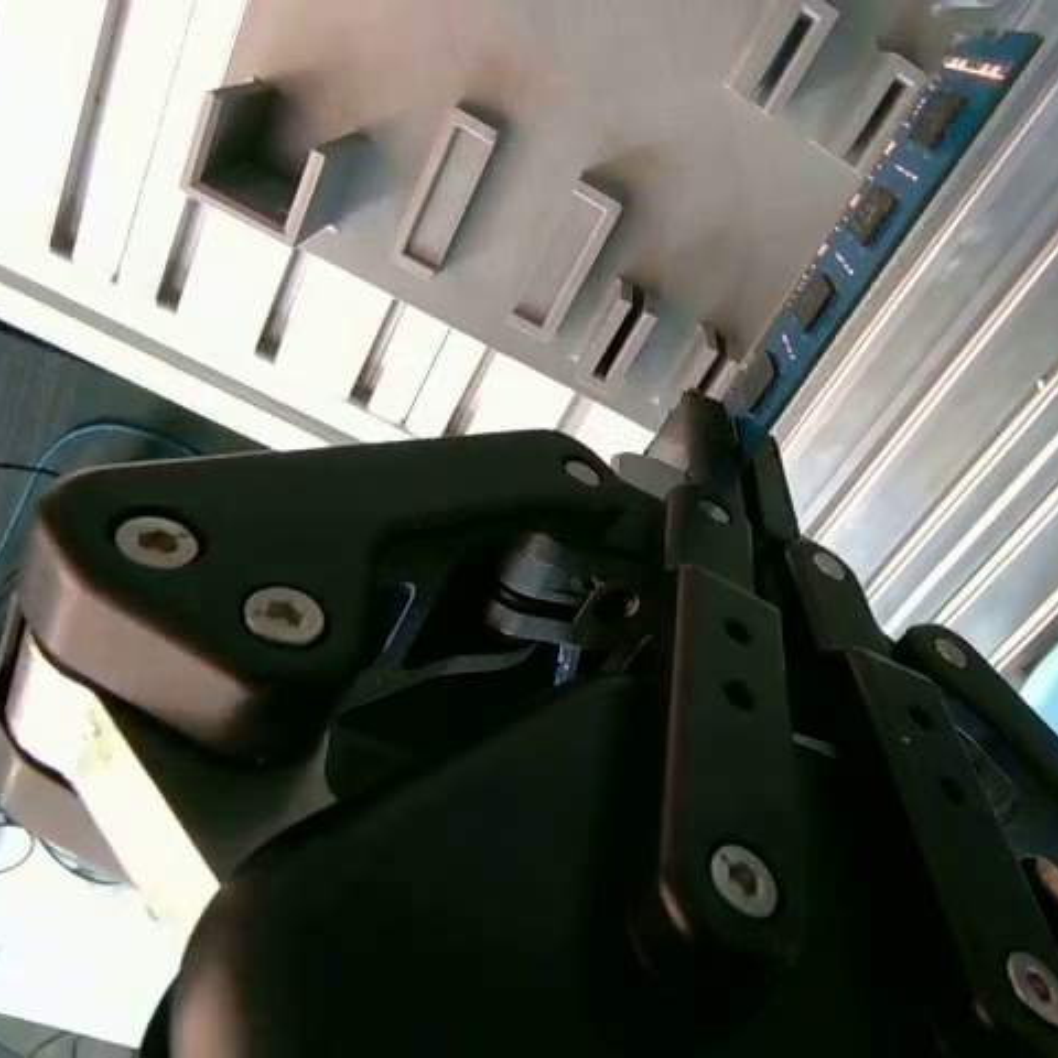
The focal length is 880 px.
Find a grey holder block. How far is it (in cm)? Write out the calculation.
Location: (455, 166)
Edge pixels: (409, 267), (477, 119)
Span in the image = sqrt((477 - 409)^2 + (267 - 119)^2) = 163 px
Actual span: about 5.6 cm
Distance from the camera = focal length * actual span / span in the image = 880 * 5.6 / 163 = 30.2 cm
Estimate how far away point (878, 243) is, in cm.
14.8
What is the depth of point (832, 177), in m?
0.31
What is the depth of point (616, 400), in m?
0.35
